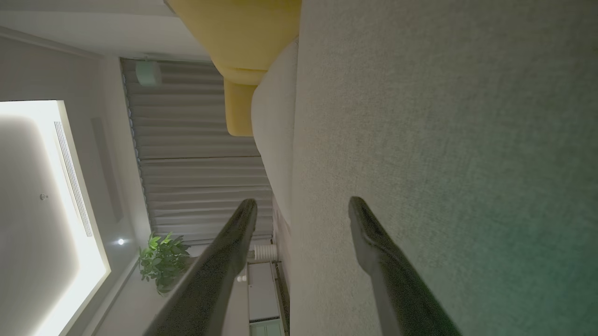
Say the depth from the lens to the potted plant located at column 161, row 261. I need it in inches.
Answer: About 118 inches from the camera.
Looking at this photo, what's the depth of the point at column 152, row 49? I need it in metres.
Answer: 2.42 metres, roughly.
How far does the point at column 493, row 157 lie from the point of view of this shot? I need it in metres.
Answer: Estimated at 0.09 metres.
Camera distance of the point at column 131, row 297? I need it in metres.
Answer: The camera is 2.96 metres from the point at column 131, row 297.
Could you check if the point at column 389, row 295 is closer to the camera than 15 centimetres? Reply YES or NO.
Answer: YES
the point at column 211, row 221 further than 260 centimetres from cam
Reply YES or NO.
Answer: YES
